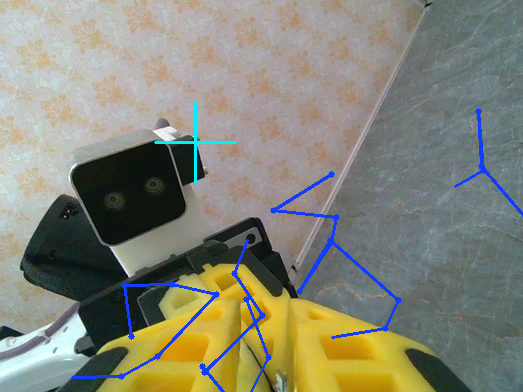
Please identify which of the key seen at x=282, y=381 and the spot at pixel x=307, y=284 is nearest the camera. The key seen at x=282, y=381
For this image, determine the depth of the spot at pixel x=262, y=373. 94 millimetres
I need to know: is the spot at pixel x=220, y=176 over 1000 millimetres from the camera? No
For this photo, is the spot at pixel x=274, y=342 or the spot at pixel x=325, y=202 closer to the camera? The spot at pixel x=274, y=342
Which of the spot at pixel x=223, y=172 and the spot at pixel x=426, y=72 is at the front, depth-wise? The spot at pixel x=426, y=72
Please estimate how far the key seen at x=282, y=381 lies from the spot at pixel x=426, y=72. 572 millimetres
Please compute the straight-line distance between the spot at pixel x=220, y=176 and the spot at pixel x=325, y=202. 250 millimetres
